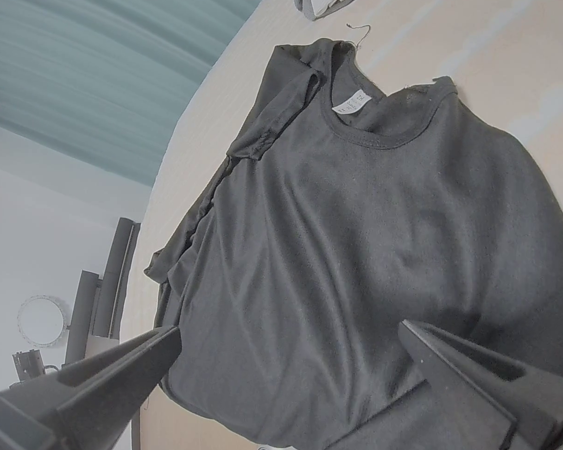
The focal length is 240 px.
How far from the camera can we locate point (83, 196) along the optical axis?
6.559 ft

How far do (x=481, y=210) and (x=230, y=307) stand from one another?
0.756ft

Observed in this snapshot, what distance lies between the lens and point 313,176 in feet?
0.645

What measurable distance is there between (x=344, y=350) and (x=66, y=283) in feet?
9.288

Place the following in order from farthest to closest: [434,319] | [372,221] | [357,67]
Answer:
[357,67]
[372,221]
[434,319]

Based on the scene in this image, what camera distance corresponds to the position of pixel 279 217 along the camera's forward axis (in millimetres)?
221

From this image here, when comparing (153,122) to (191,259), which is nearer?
(191,259)

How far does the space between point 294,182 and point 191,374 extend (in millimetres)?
281

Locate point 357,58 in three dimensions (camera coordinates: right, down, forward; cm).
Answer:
(7.8, -17.0, 20.6)

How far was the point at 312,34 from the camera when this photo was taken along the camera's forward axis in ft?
0.980

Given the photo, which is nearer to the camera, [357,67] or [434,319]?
[434,319]

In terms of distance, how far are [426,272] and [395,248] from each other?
23mm

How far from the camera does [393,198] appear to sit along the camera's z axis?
0.138 metres

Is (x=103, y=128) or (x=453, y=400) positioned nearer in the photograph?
(x=453, y=400)

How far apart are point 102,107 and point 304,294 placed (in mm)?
2337

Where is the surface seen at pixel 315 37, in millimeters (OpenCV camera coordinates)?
(50, -270, 286)

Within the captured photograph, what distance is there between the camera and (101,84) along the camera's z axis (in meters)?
1.415

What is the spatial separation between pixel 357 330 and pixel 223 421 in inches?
8.48

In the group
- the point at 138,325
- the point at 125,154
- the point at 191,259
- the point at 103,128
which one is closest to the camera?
the point at 191,259

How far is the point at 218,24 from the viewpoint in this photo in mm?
1185

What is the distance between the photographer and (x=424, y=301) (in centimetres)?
10.8

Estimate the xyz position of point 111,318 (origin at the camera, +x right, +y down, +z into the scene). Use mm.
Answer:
(-1544, 876, 1850)

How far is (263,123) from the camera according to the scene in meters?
0.275
